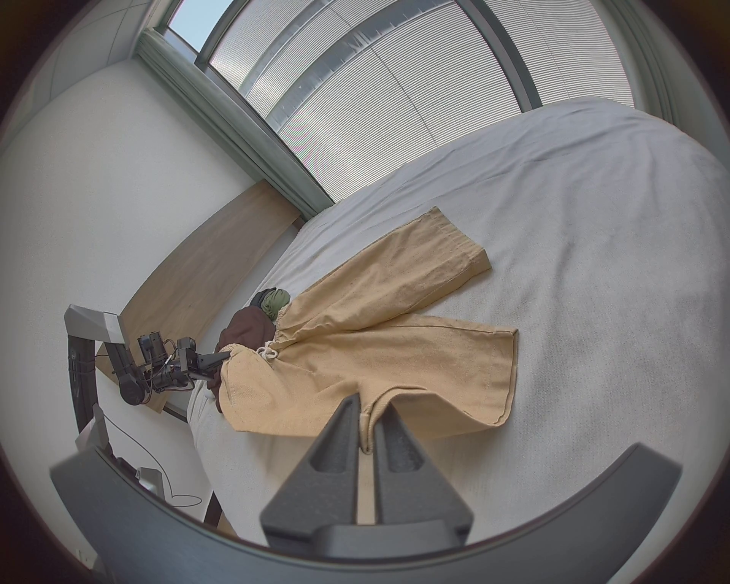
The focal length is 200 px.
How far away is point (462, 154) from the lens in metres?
0.562

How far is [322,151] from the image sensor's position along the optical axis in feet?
3.666

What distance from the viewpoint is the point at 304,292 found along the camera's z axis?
47.0 centimetres

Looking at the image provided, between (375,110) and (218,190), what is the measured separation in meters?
1.091

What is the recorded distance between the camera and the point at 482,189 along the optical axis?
349mm

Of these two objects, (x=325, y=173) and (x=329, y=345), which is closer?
(x=329, y=345)

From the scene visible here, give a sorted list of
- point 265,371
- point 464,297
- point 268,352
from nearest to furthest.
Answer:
point 464,297 → point 265,371 → point 268,352

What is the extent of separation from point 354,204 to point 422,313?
0.812 metres

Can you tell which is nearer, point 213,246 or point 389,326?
point 389,326

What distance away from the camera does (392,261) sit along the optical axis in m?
0.360

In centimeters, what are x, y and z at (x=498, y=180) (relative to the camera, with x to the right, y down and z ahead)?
(28.5, -23.6, 33.4)

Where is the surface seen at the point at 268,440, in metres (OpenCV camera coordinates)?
(-0.160, 0.249, 0.262)

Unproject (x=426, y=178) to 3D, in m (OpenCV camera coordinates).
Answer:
(0.208, -0.383, 0.592)

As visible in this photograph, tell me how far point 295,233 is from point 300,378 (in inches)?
51.61

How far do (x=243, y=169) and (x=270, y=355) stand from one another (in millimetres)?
1488

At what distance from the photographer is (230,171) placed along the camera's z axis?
1.105 meters

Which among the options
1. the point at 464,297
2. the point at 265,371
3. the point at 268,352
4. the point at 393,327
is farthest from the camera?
the point at 268,352

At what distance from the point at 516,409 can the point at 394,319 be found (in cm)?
17.9

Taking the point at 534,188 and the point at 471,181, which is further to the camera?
the point at 471,181

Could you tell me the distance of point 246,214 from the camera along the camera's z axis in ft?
3.596

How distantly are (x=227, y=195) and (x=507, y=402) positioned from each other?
1577 millimetres

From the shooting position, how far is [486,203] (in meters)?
0.311

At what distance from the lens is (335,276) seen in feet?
1.394
